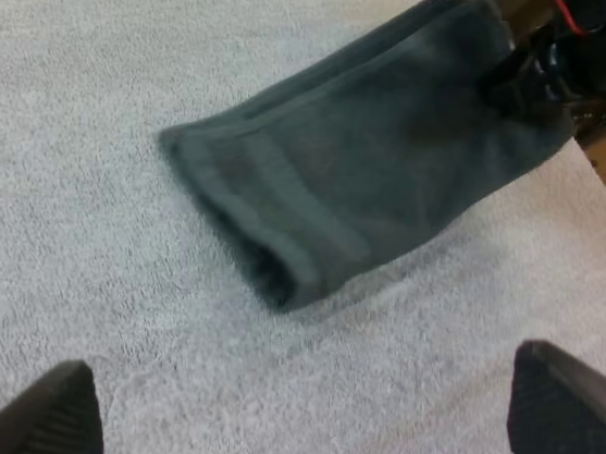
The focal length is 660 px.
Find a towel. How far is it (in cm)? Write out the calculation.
Position in the image: (343, 166)
Opposite edges: (325, 59), (425, 242)
Apparent size = √((425 - 325)² + (242 - 59)²) = 209 px
Actual size ≈ 14.9 cm
Distance = focal length × actual size / apparent size = 660 × 14.9 / 209 = 47.1 cm
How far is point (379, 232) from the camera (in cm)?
44.9
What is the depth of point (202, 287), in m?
0.395
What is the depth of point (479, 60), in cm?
48.9
